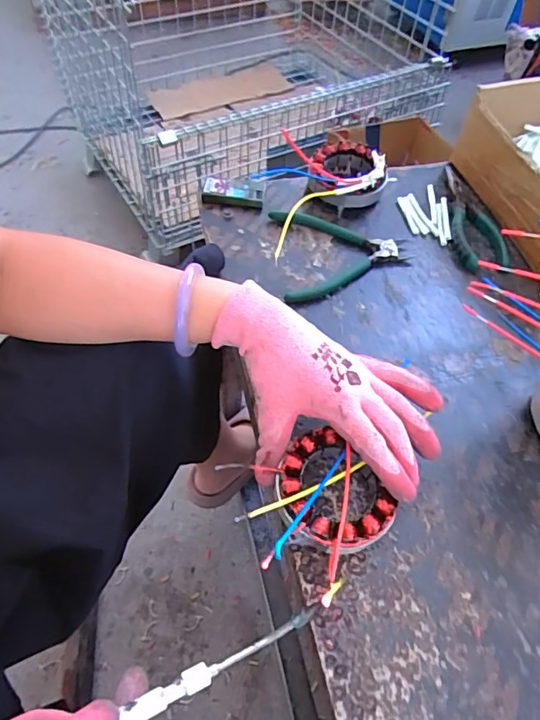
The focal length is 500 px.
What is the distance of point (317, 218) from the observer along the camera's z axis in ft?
1.75

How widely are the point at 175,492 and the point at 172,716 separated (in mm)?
347

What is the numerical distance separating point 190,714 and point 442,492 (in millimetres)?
616

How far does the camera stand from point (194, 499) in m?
0.77

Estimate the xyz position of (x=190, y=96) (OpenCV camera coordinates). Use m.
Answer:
(-0.235, -0.782, 1.473)

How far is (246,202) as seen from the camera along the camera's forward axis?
54.3 centimetres

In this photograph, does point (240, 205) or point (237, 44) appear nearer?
point (240, 205)

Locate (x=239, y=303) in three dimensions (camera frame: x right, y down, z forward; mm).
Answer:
(-21, -39, 344)

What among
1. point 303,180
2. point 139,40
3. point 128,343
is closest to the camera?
point 128,343

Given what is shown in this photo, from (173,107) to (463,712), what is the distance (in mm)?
1555

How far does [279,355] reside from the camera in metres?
0.34

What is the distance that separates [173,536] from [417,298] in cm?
63.6

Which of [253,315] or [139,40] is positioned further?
[139,40]

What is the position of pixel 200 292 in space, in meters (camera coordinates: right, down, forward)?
(-0.050, -0.048, 0.355)

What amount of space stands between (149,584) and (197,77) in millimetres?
1424

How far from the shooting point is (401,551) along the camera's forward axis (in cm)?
35.7

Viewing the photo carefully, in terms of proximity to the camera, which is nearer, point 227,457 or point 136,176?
point 227,457

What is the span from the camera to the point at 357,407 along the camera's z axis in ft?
1.11

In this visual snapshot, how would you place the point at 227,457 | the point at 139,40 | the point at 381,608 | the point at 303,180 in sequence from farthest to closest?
the point at 139,40 → the point at 227,457 → the point at 303,180 → the point at 381,608

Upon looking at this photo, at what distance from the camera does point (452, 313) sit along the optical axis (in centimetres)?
48.5

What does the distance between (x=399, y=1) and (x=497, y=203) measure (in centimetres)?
103.4

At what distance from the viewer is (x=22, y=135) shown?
1.56m

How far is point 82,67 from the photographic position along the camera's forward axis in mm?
1177
